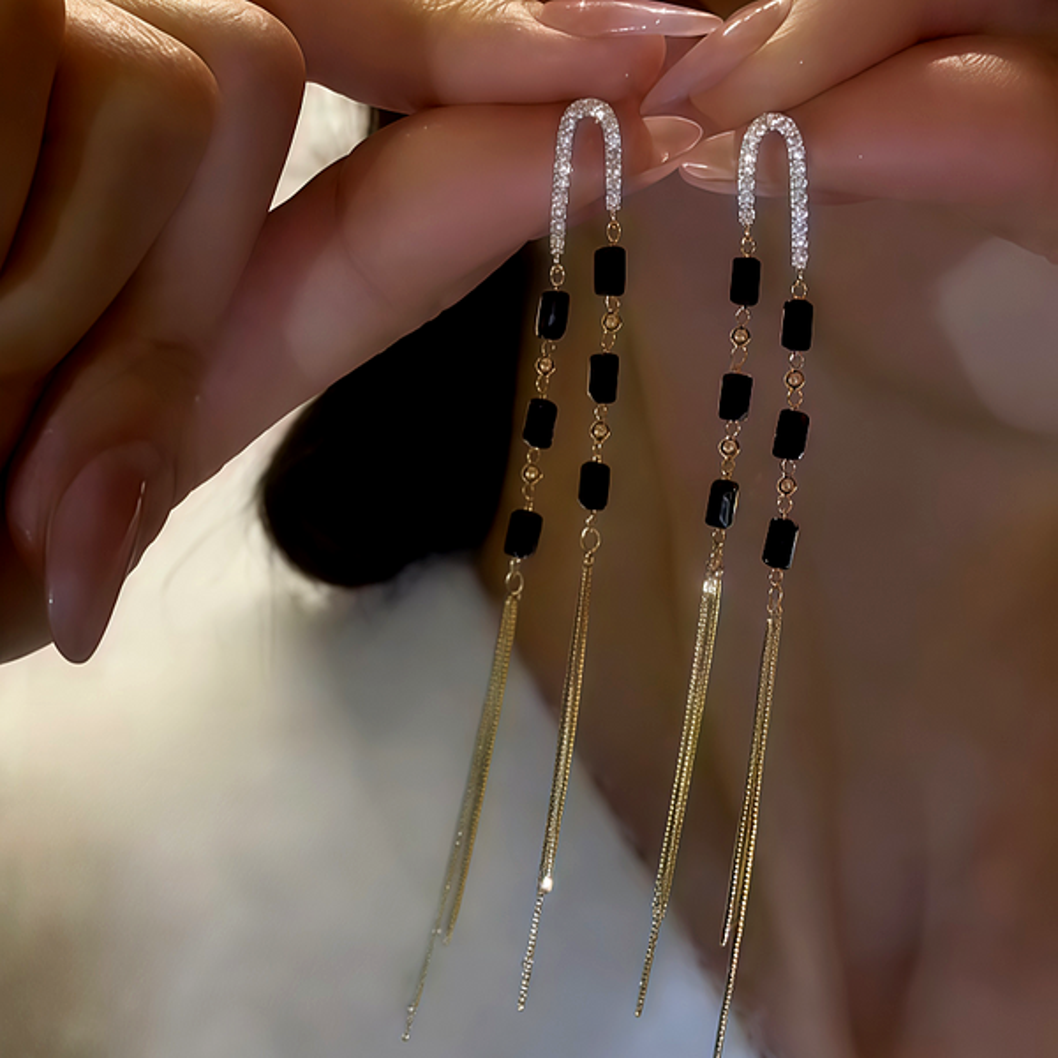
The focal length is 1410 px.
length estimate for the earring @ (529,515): 103 millimetres
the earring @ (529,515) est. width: 8 millimetres
